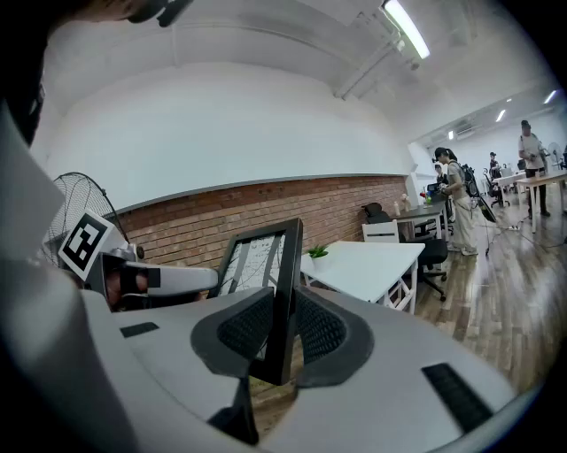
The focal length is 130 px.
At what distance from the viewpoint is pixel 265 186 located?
114.4 centimetres

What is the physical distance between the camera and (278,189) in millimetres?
1188

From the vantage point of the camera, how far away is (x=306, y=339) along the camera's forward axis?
0.083m

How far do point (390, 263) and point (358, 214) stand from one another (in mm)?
1105

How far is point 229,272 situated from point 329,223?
1328mm

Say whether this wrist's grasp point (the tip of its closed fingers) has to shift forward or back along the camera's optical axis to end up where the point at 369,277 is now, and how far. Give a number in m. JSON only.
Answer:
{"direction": "forward", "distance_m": 0.411}

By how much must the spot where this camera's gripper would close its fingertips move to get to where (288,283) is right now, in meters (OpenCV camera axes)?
(0.011, 0.000, 0.005)

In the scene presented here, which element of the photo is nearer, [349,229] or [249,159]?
[249,159]

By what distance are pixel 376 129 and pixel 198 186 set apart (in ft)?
9.312

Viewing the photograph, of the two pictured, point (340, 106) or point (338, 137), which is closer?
point (338, 137)

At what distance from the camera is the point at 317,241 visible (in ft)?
4.198

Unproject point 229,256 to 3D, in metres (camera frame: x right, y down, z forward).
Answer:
(-0.068, 0.041, 0.156)

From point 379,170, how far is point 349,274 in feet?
6.021

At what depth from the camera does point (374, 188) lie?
177.0 cm

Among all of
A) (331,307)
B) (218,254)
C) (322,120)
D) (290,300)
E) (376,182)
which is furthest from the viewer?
(376,182)

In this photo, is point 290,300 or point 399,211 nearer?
point 290,300

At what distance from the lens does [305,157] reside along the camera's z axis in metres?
1.163

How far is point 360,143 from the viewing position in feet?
5.088

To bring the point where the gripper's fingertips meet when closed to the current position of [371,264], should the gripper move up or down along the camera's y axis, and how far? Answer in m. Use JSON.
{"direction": "down", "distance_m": 0.170}

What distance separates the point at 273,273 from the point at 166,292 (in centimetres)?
10.4

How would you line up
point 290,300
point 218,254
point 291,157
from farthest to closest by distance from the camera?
1. point 291,157
2. point 218,254
3. point 290,300

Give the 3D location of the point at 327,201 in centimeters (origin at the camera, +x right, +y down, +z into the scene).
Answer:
(46.0, -23.5, 138.2)

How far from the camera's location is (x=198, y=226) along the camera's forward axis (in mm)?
914

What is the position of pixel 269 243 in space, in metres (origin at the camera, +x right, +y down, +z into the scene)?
(-0.015, 0.022, 0.142)

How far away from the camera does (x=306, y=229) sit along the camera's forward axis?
1.246 meters

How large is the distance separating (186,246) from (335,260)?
107.5 centimetres

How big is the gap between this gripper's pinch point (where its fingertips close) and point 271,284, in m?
0.012
